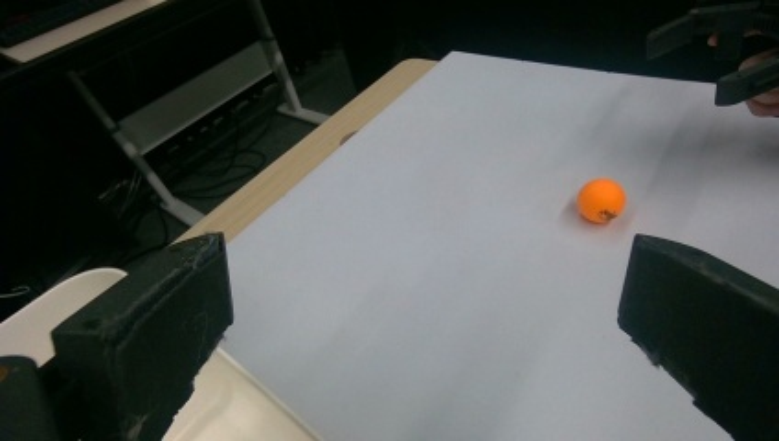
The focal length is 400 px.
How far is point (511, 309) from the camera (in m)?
0.336
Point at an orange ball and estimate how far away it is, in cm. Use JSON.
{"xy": [601, 199], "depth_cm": 35.3}
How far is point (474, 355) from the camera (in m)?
0.314
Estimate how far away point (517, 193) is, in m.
0.428
